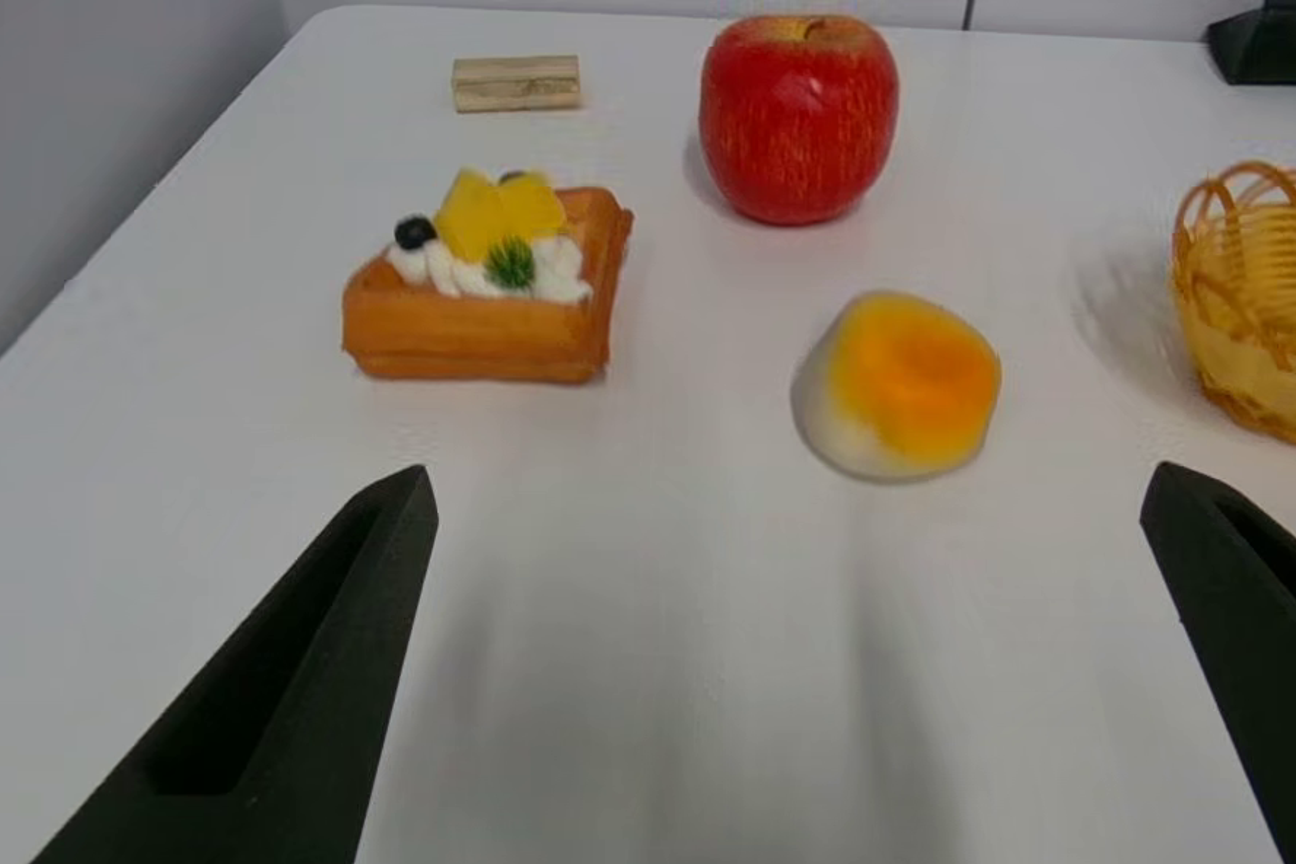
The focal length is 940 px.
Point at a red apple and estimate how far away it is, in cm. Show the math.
Position in the image: (798, 99)
Edge pixels: (700, 120), (895, 120)
Apparent size = 895 - 700 = 195 px
True size ≈ 7.4 cm
Distance = focal length * true size / apparent size = 940 * 7.4 / 195 = 35.7 cm
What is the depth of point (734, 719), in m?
0.230
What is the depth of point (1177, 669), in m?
0.244
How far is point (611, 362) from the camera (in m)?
0.325
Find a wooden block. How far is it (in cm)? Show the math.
Position in the image: (532, 82)
Edge pixels: (452, 86), (579, 81)
Apparent size = sqrt((579 - 452)^2 + (86 - 81)^2) = 127 px
True size ≈ 6.0 cm
Distance = focal length * true size / apparent size = 940 * 6.0 / 127 = 44.4 cm
